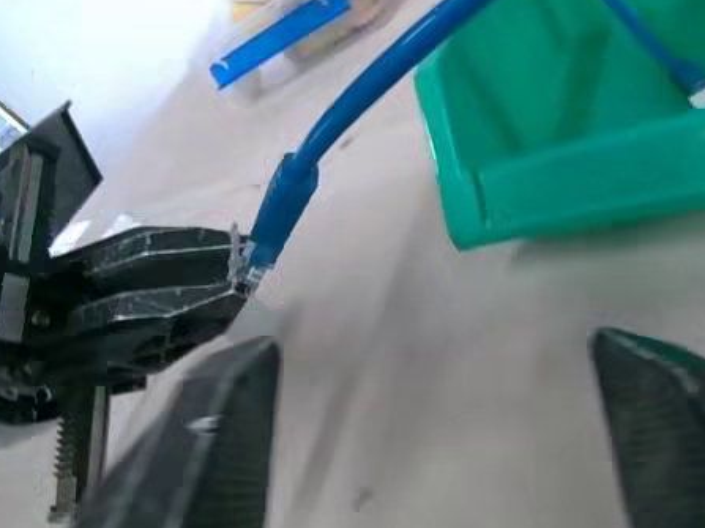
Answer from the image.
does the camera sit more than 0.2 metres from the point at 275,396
no
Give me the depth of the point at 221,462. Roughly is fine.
7 centimetres
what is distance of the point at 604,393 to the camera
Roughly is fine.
10 centimetres
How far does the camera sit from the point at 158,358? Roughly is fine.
18 centimetres
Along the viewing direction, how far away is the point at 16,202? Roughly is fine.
19 centimetres
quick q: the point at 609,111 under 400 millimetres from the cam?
yes
